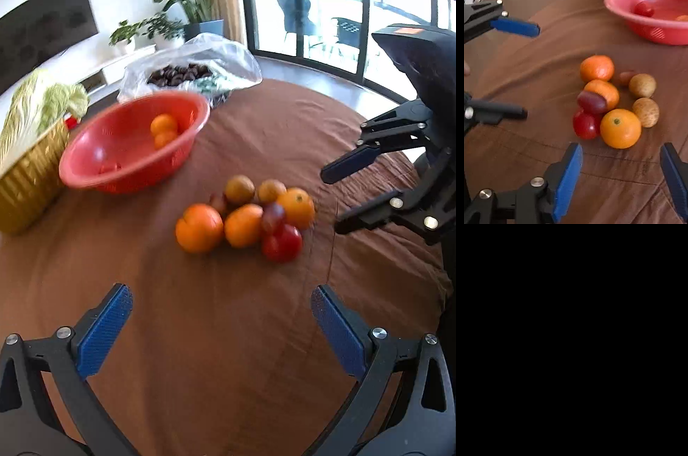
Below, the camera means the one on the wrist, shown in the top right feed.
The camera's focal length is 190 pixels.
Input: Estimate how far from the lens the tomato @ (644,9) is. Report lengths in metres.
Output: 0.243
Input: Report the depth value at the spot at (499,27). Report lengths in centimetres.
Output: 18.3
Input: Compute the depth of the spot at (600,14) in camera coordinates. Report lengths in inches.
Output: 12.3
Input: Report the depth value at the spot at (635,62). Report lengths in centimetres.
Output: 21.6
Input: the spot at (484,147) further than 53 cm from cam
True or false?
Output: false
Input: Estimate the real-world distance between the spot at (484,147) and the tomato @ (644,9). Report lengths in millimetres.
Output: 307
